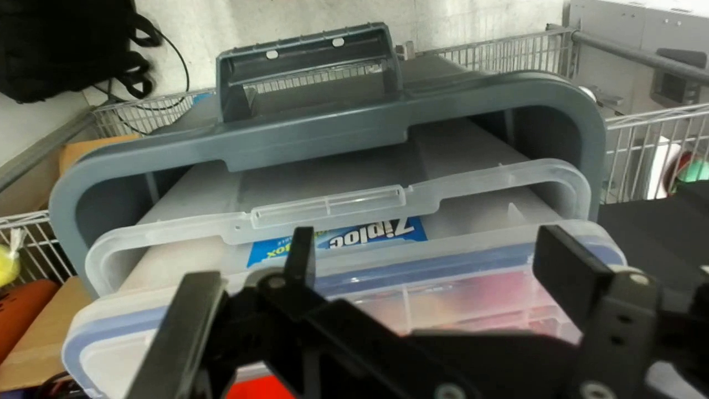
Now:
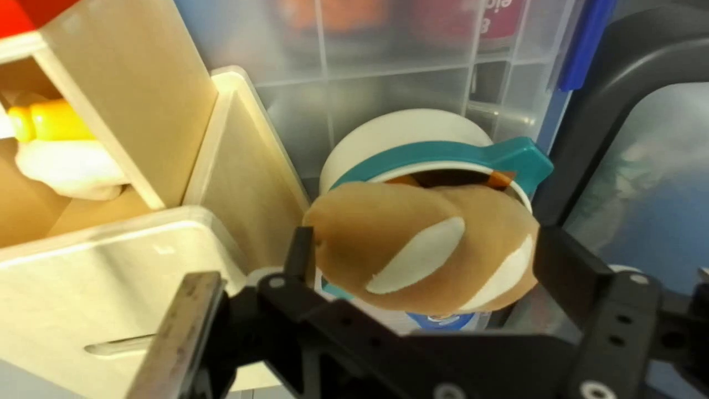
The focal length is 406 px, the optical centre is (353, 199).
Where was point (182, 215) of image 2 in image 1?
out of view
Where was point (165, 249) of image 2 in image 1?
out of view
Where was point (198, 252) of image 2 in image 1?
out of view
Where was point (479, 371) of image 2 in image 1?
on the gripper
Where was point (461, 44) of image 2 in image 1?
hidden
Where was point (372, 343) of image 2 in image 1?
on the gripper
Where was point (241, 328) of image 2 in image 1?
on the gripper
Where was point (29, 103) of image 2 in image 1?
out of view
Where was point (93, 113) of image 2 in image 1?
out of view
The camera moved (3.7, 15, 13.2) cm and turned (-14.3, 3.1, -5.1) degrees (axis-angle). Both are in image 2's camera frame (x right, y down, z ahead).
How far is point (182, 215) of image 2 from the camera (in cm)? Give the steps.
Same point in image 1: out of view, so can't triangulate
Depth by eye ~ 14.6 cm
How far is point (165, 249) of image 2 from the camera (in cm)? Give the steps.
Same point in image 1: out of view, so can't triangulate
Depth by eye ~ 14.9 cm
